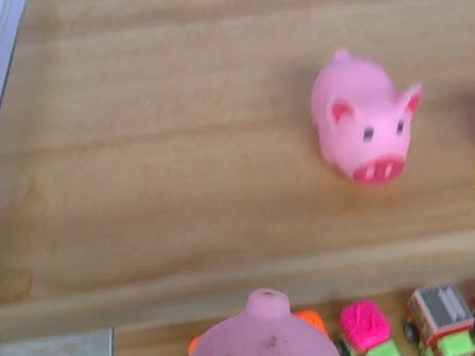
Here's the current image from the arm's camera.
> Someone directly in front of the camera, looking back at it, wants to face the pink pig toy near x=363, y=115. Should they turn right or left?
left
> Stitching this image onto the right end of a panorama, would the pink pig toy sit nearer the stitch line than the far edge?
no
